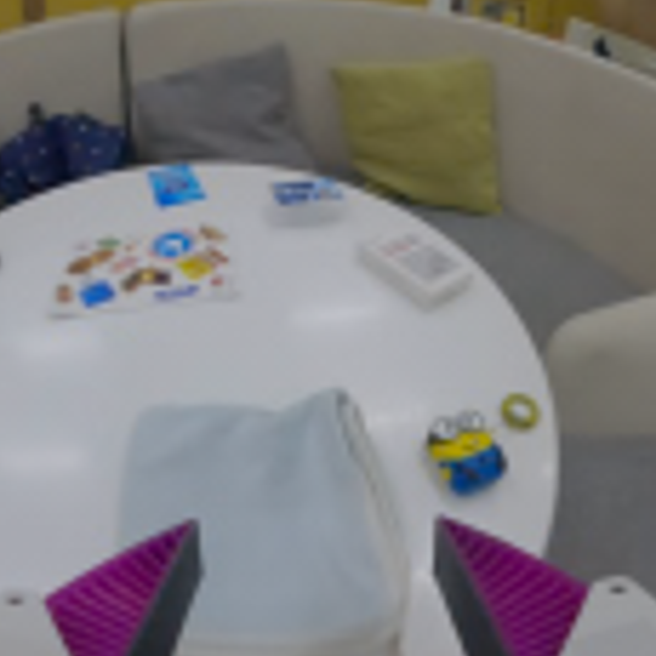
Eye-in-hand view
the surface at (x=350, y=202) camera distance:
68.4 cm
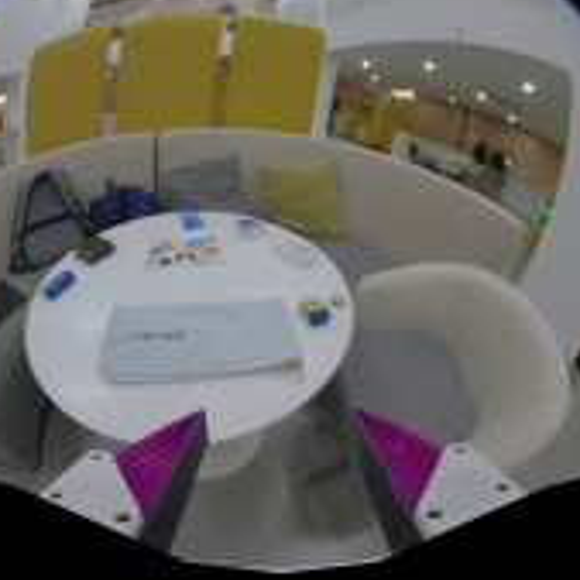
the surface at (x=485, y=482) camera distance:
6.7 cm
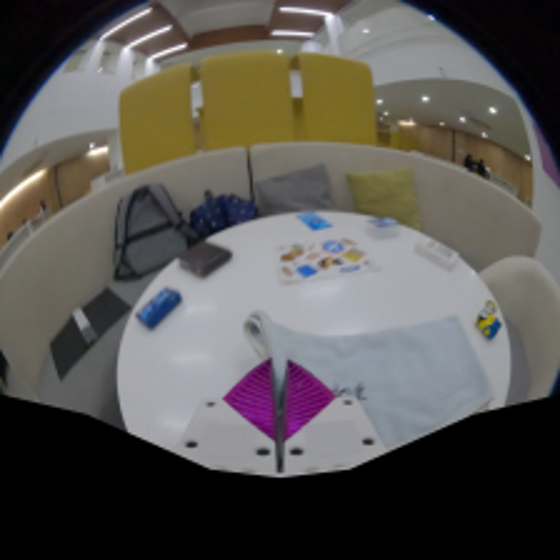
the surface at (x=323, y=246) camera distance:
52.8 cm
